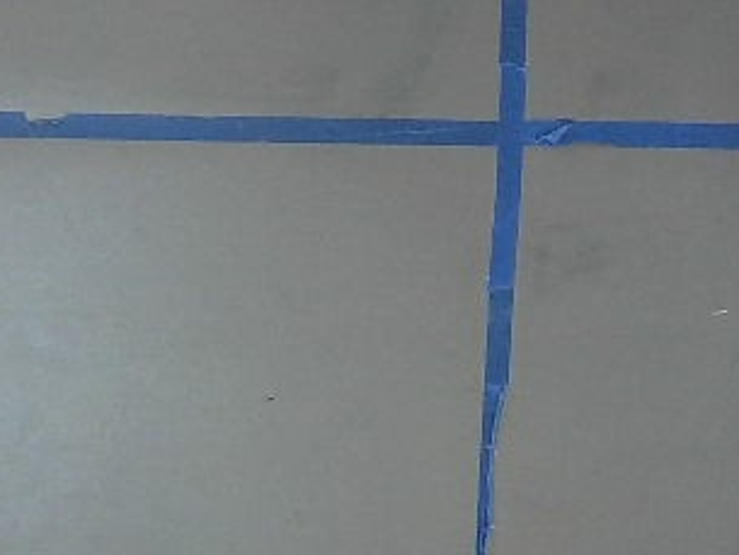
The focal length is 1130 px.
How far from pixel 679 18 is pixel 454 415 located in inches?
7.06

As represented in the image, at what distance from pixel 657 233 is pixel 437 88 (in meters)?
0.106

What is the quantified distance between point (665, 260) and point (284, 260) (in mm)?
153

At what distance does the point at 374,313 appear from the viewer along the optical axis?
0.456 metres

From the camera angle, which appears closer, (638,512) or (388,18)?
(388,18)

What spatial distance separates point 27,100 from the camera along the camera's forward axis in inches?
17.31

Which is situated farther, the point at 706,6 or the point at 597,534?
the point at 597,534

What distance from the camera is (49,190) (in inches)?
17.51

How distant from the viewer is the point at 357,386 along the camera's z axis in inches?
18.10

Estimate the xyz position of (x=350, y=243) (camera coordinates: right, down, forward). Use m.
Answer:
(-0.008, -0.013, 0.451)

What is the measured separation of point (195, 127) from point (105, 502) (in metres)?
0.159

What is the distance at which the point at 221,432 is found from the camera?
0.461 meters

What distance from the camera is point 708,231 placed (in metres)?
0.455

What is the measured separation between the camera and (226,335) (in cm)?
45.5

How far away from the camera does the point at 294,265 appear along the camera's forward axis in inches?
17.80

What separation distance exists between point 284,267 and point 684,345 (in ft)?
0.543

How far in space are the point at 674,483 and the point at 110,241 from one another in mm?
252

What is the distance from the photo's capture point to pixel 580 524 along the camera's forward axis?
47.1 centimetres

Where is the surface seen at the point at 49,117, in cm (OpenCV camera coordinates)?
(-12.5, -6.2, 44.1)

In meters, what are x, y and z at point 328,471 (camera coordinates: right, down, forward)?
(-0.017, 0.081, 0.464)
